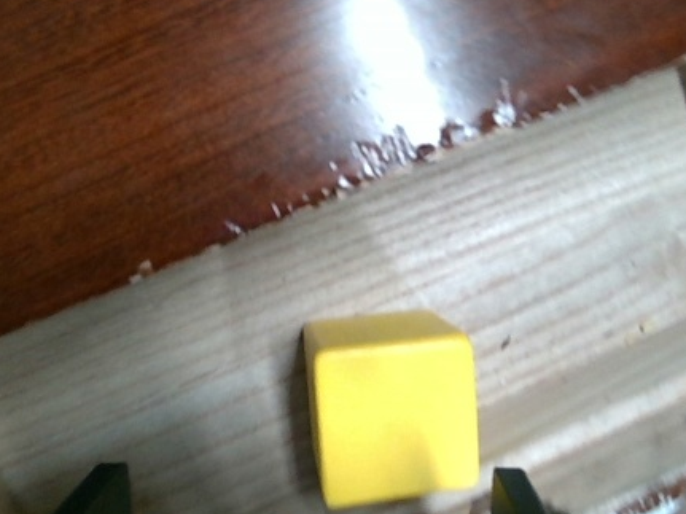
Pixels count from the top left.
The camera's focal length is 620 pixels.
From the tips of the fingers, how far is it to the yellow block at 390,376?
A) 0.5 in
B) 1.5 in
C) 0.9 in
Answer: B)
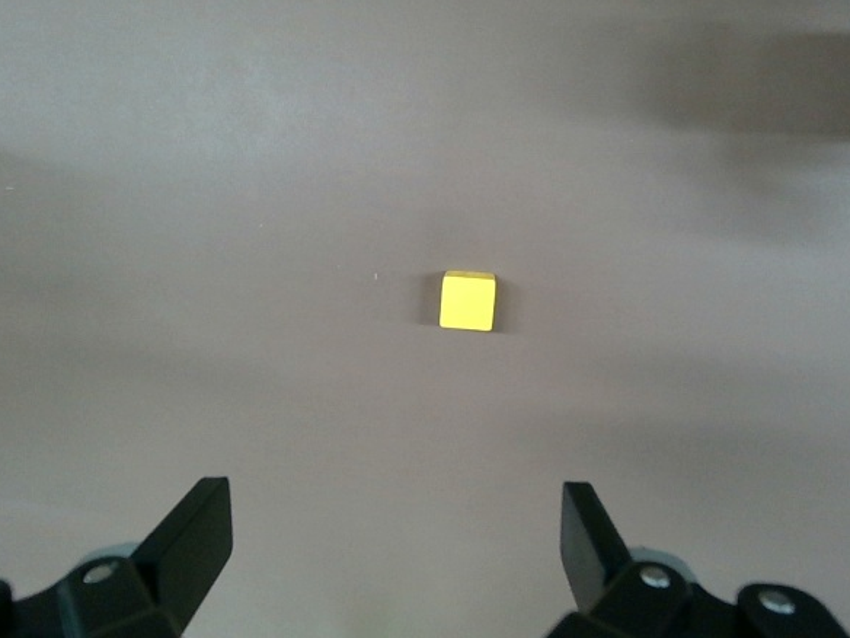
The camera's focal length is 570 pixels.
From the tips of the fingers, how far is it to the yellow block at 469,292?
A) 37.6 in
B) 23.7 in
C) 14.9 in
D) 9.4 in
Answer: C)
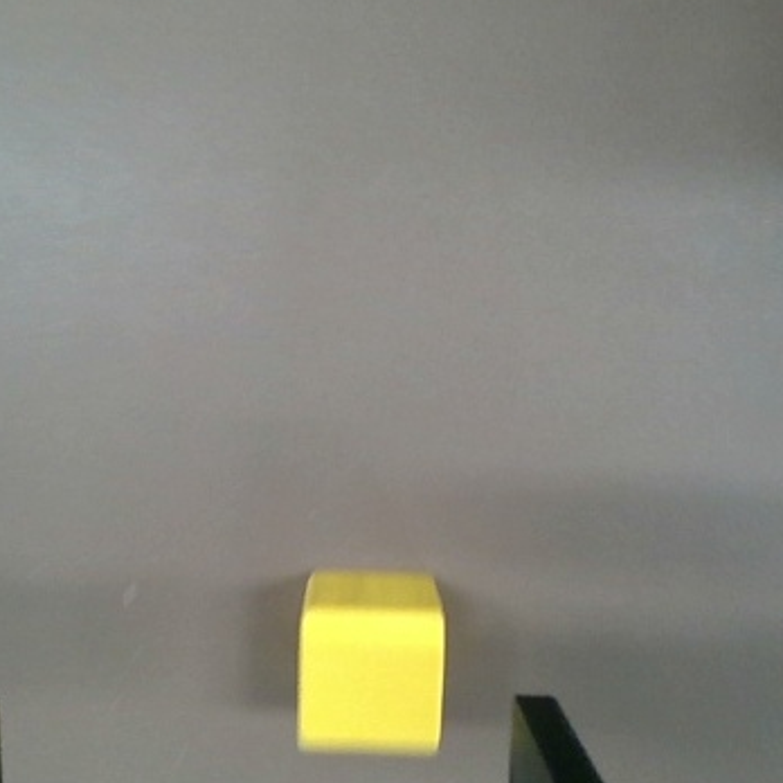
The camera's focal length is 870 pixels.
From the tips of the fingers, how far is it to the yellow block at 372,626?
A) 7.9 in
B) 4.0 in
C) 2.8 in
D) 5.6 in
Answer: D)
